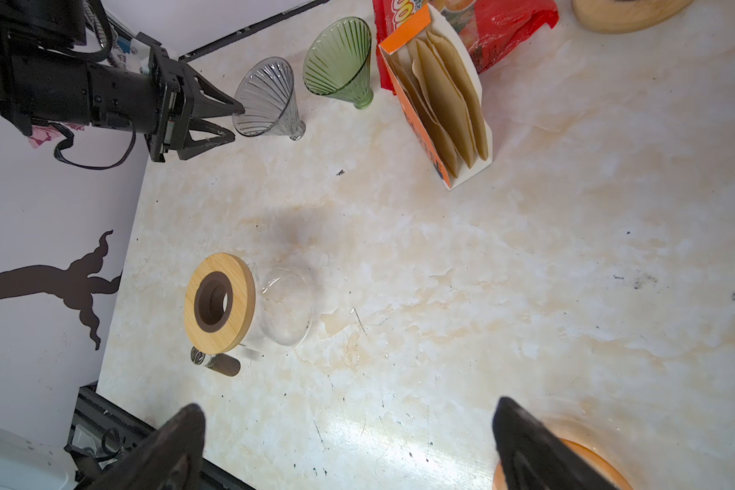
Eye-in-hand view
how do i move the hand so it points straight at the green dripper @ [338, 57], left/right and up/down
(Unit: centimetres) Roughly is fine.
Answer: Move 1 cm left and 12 cm up to align with the green dripper @ [338, 57].
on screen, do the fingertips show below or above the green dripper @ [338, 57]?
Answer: The fingertips appear below the green dripper @ [338, 57] in the image.
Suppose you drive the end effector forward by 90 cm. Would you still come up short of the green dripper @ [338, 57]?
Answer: no
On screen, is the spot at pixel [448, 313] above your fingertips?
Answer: Yes.
